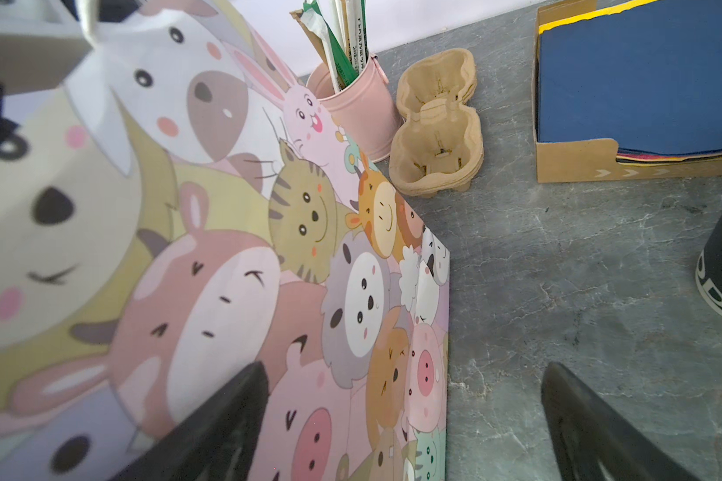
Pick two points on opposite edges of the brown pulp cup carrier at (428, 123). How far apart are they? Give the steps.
True size ≈ 9.5 cm
Endpoints: (400, 126), (479, 119)
Apparent size = √((479 - 400)² + (126 - 119)²) = 79 px
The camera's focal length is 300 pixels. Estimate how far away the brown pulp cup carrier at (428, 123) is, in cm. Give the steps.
Depth = focal length · true size / apparent size = 300 · 9.5 / 79 = 36.1 cm
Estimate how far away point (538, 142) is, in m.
0.29
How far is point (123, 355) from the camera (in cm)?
6.6
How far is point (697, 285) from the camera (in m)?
0.22
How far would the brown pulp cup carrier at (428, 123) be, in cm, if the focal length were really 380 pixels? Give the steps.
Depth = focal length · true size / apparent size = 380 · 9.5 / 79 = 45.7 cm
